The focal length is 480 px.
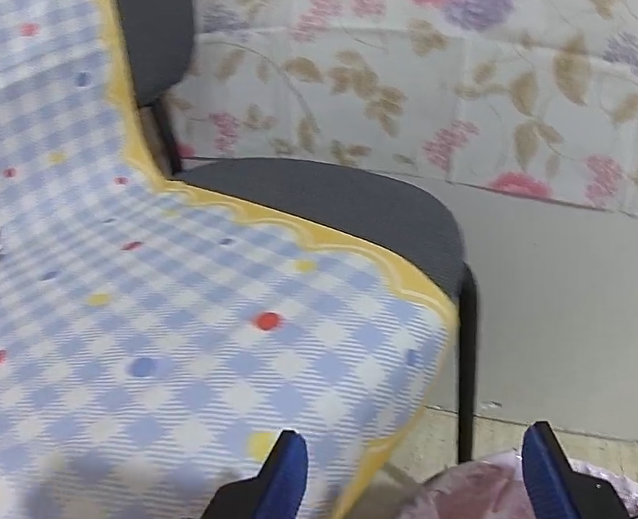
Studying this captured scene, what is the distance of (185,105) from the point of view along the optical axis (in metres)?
0.68

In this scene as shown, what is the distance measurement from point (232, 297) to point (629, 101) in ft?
1.57

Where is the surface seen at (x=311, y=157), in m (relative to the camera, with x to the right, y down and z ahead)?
(-0.012, -0.137, 0.641)

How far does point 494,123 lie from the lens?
52.8cm

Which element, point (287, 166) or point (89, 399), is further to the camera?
point (287, 166)

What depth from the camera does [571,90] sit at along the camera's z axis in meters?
0.47

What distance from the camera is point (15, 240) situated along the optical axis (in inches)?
16.09

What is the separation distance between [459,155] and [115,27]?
0.43 metres

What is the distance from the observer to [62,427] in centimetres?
19.7

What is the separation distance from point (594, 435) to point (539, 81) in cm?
59.8

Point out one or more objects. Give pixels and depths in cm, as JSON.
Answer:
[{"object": "checked cloth", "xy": [101, 263], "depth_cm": 34.9}]

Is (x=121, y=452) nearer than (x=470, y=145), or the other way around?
(x=121, y=452)

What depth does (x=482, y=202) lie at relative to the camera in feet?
1.91

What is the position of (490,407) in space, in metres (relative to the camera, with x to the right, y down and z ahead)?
(0.283, 0.247, 0.742)

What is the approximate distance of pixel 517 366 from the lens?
2.230ft

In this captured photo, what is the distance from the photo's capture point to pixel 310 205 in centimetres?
38.6

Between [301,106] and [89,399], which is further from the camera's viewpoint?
[301,106]

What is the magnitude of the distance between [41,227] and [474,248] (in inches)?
20.50
